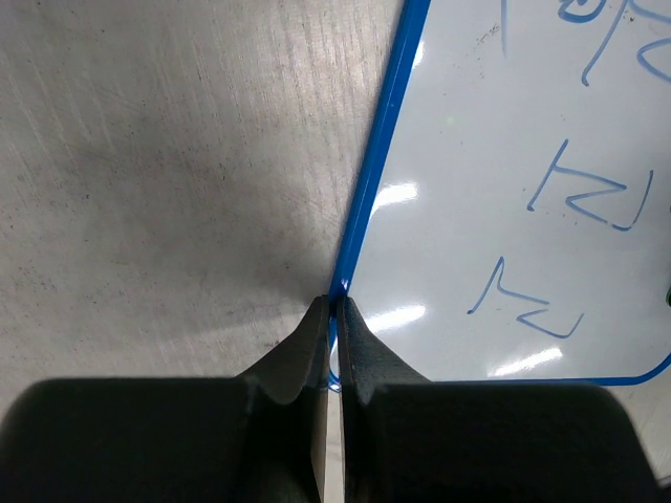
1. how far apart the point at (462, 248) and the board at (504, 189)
0.026 meters
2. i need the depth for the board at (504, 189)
0.143 meters
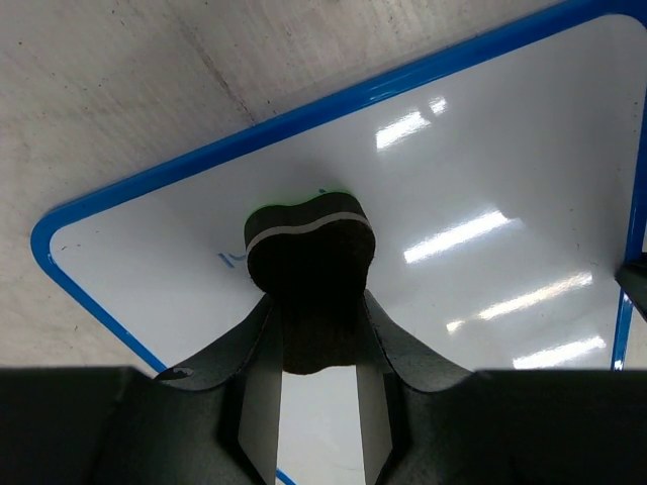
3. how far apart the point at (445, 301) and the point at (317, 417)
0.109 meters
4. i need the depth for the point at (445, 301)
0.168 meters
